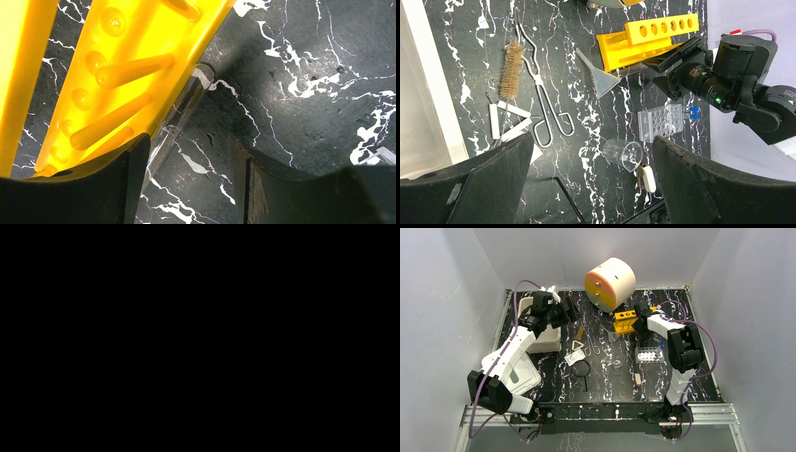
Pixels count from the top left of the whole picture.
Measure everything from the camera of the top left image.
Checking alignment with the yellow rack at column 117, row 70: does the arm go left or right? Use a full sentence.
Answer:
For alignment with the yellow rack at column 117, row 70, the direction of travel is left.
